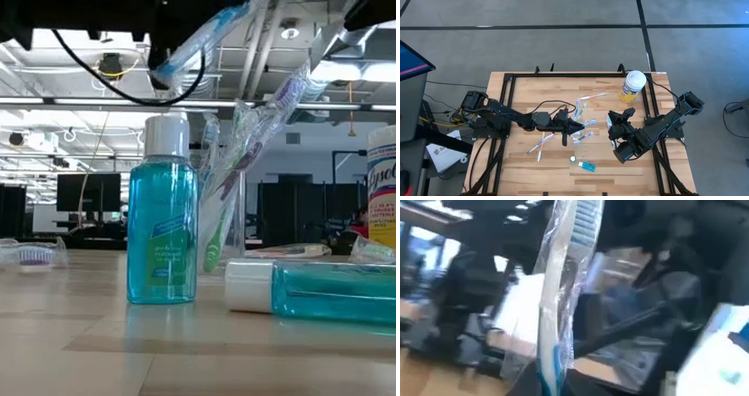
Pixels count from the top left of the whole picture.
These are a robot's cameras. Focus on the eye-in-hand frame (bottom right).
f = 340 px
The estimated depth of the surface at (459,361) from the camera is 50.6 cm.
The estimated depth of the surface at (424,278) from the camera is 235.5 cm.
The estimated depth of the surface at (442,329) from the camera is 51.3 cm.
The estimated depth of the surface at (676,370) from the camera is 58.3 cm.
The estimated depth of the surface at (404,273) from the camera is 183.3 cm.
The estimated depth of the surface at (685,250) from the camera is 25.9 cm.
